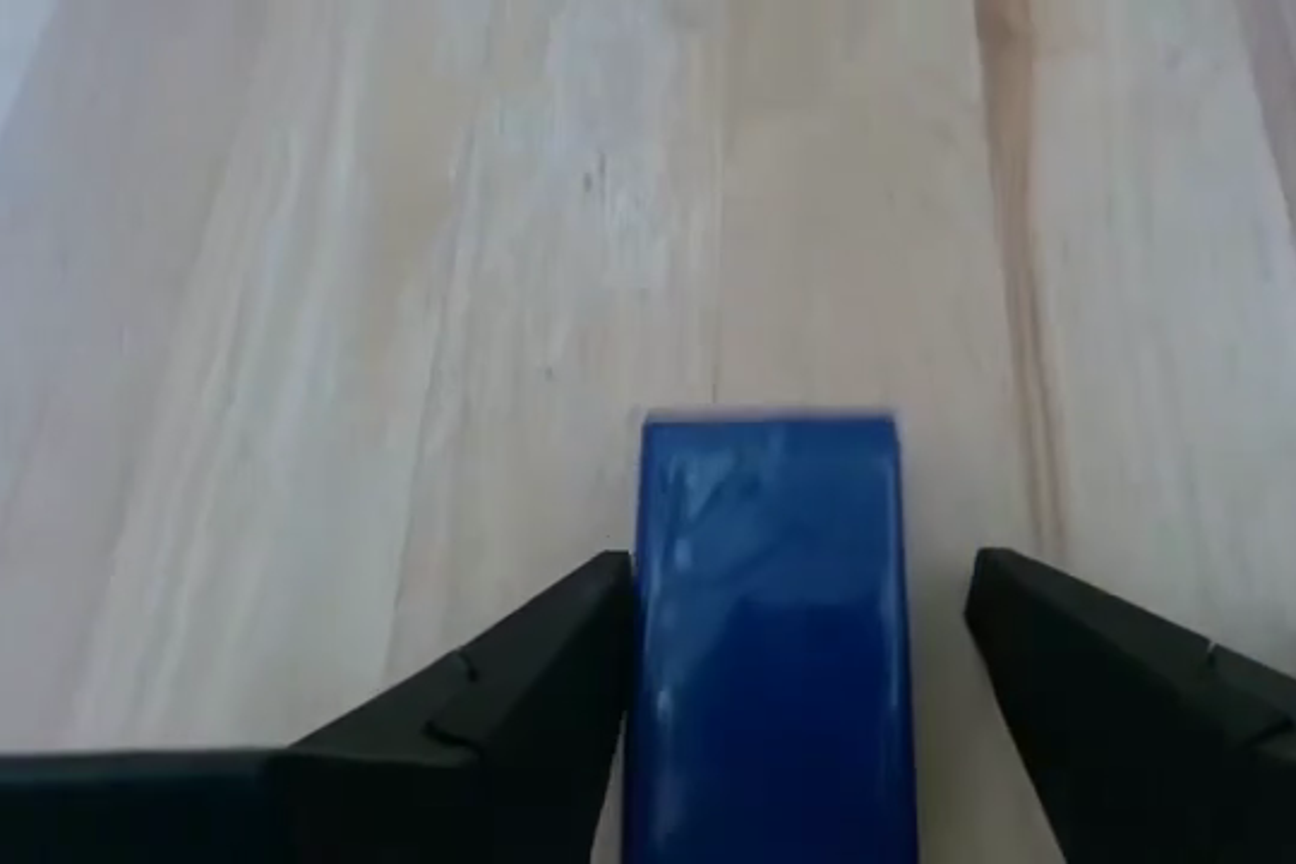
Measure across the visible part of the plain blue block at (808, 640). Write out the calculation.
True size ≈ 3.2 cm
Edge pixels: (641, 640), (905, 640)
Size in the image = 905 - 641 = 264 px
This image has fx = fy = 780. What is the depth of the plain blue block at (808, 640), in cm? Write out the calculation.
Depth = focal length × true size / size in the image = 780 × 3.2 / 264 = 9.5 cm
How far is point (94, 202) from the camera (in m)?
0.134
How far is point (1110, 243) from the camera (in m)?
0.122
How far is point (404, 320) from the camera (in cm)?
12.4
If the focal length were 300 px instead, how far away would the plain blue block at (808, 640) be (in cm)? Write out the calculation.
Depth = focal length × true size / size in the image = 300 × 3.2 / 264 = 3.6 cm
